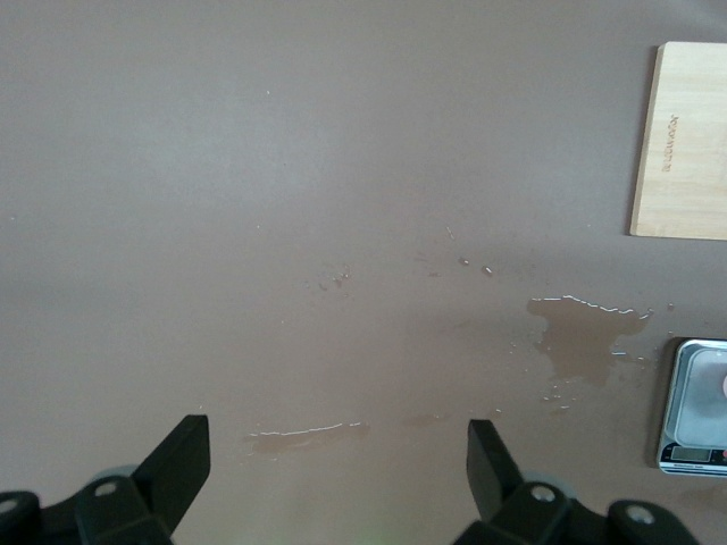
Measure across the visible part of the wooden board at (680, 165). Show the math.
Physical size ≈ 24.0 cm
Opposite edges: (678, 236), (685, 43)
Apparent size = √((685 − 678)² + (236 − 43)²) = 193 px
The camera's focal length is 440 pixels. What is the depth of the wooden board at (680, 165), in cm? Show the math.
Depth = focal length × physical size ÷ apparent size = 440 × 24.0 ÷ 193 = 54.7 cm
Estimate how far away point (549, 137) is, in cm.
57.4
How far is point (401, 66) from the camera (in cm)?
56.2
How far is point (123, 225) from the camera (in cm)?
60.7
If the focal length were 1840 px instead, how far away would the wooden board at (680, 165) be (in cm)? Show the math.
Depth = focal length × physical size ÷ apparent size = 1840 × 24.0 ÷ 193 = 228.8 cm
